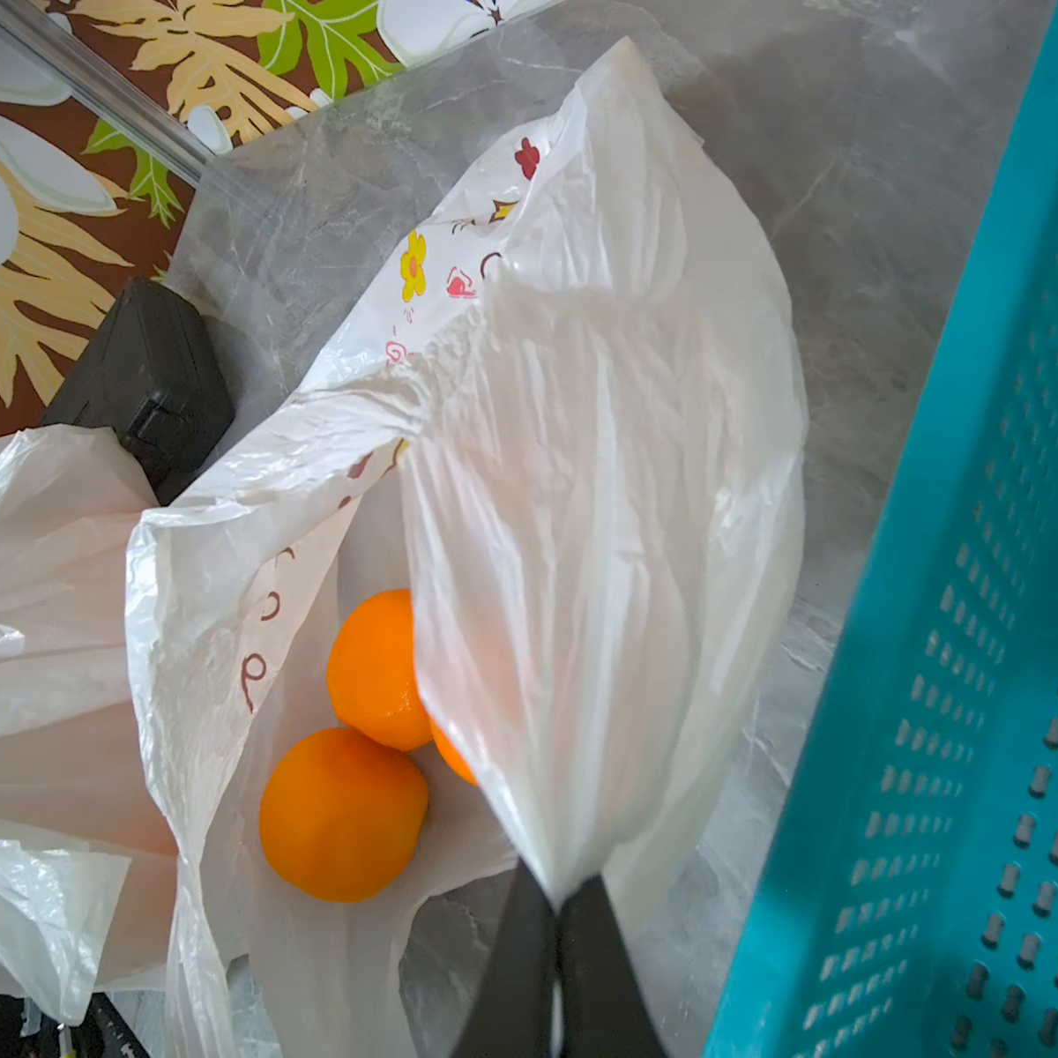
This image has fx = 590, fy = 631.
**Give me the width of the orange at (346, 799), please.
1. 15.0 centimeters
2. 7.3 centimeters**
2

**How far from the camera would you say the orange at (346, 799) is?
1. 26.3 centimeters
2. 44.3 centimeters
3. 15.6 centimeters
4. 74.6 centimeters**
1

